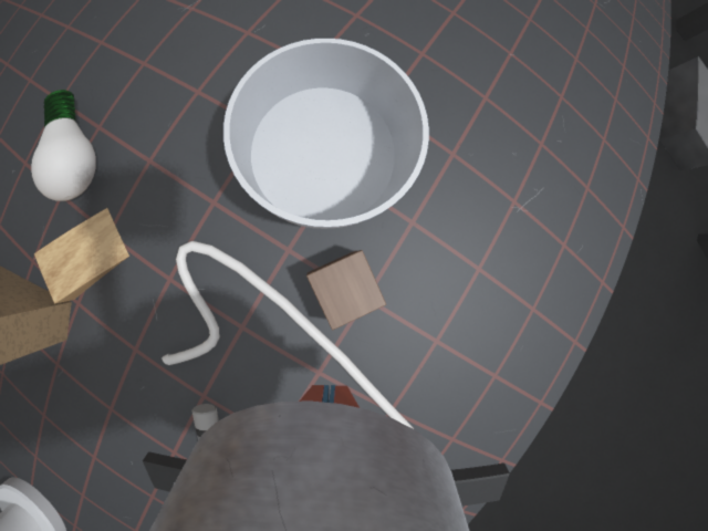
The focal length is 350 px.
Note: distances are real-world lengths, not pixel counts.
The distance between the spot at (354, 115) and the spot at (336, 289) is 4.5 inches.
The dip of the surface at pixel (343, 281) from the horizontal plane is 0°.
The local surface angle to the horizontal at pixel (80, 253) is 21°.
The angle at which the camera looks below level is 83°.
